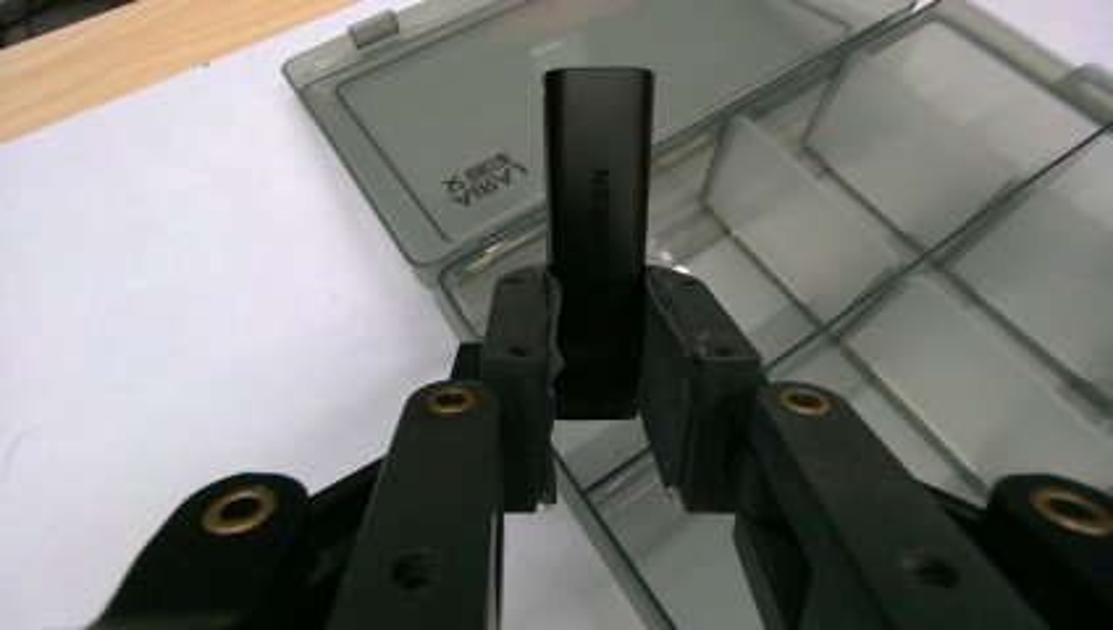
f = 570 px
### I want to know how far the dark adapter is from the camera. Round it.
Approximately 9cm.

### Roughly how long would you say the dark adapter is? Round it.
Looks like 7cm.

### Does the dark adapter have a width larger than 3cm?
no

